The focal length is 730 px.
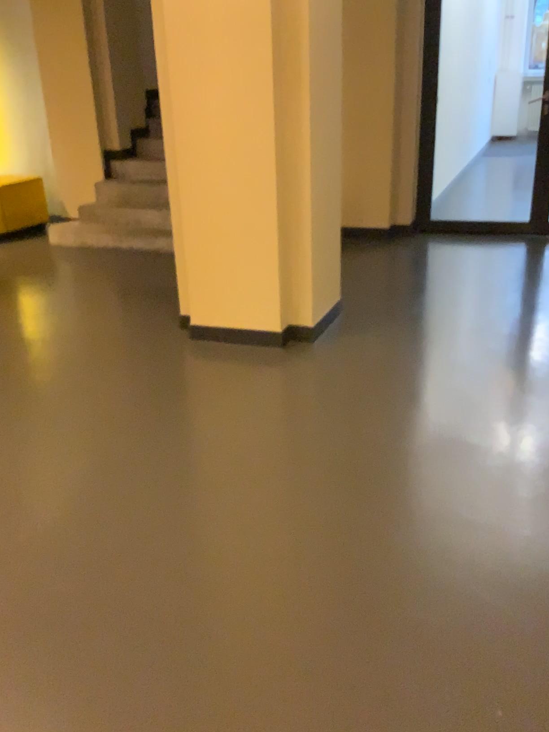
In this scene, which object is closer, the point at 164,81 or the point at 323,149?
the point at 164,81

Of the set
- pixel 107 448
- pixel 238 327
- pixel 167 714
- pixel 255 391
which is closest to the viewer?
pixel 167 714

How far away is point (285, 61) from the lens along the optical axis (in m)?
3.46

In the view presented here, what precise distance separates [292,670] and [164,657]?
328mm

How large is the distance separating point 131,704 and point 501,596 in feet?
3.38

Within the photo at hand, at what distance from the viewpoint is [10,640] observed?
1900mm

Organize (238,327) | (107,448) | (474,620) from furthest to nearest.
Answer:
(238,327) → (107,448) → (474,620)

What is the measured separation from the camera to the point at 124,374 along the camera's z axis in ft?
11.8

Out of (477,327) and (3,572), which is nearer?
(3,572)

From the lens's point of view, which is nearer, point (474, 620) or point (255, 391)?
point (474, 620)

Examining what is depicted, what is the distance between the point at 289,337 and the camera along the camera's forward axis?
3.92 meters

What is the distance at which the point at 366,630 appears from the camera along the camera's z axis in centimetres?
190

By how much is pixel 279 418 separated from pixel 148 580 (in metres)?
1.13

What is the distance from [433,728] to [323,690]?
0.27 metres

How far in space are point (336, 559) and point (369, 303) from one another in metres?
2.53

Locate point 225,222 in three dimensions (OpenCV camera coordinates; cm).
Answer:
(-25, -73, 371)

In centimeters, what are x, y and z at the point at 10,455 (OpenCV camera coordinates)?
(-105, 35, 286)

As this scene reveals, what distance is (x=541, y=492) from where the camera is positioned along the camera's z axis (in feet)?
8.19

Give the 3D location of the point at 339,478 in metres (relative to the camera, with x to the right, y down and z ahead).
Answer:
(0.24, 0.41, 2.63)

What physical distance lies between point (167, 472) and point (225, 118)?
179 centimetres

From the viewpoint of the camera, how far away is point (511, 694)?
5.59 ft

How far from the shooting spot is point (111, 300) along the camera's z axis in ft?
15.7

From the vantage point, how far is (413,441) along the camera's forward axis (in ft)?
9.35
